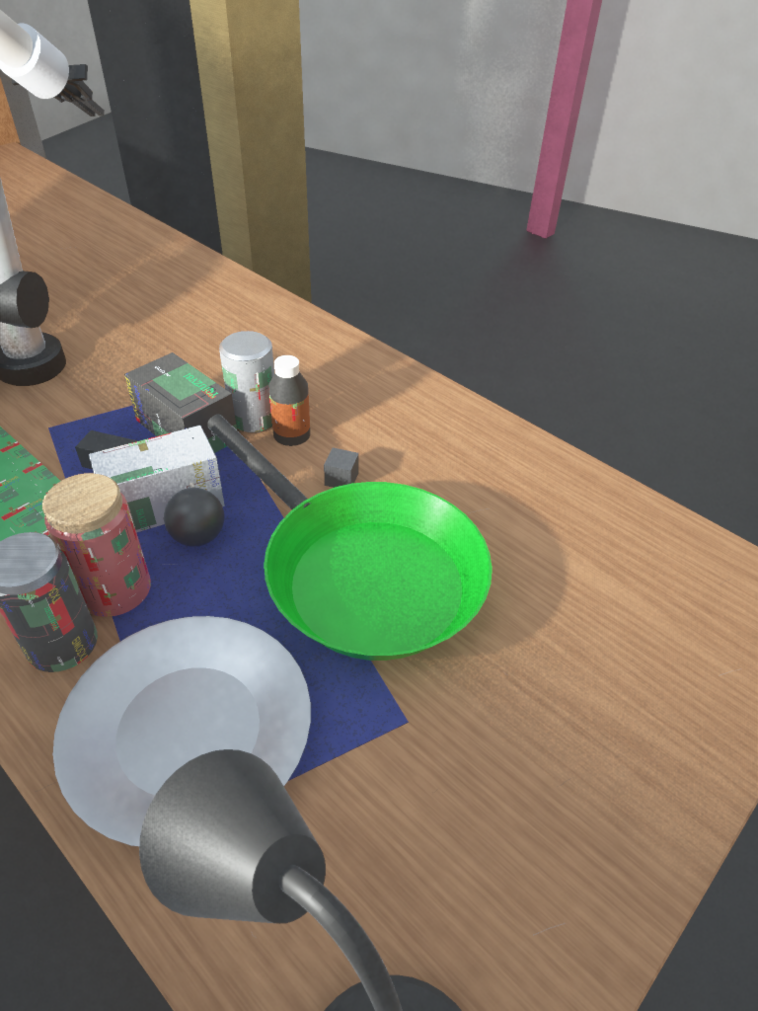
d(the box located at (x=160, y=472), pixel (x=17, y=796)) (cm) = 89
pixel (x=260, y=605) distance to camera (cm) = 77
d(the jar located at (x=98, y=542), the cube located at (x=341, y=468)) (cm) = 31
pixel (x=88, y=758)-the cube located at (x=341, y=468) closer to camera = pixel (x=88, y=758)
